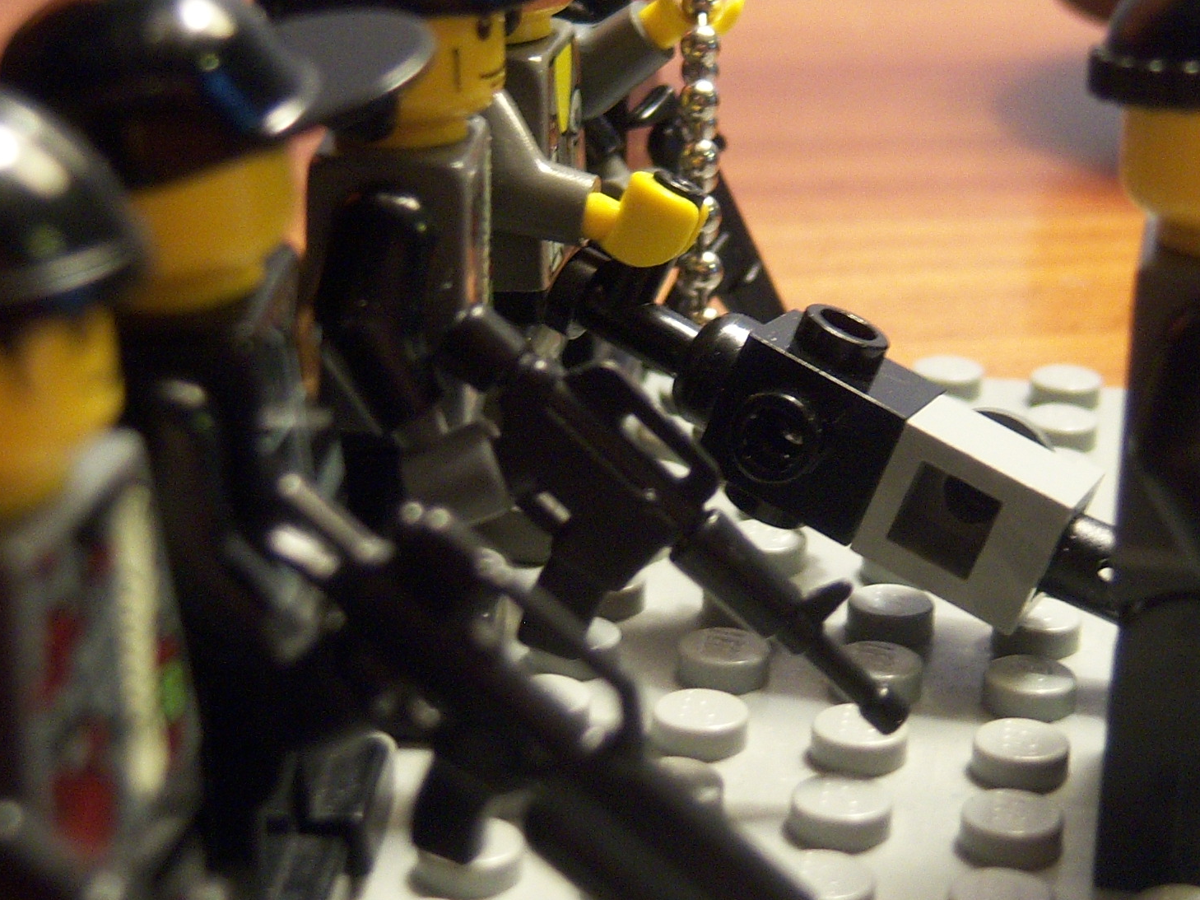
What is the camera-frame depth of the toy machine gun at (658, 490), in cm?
13.5
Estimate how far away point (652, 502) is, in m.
0.133
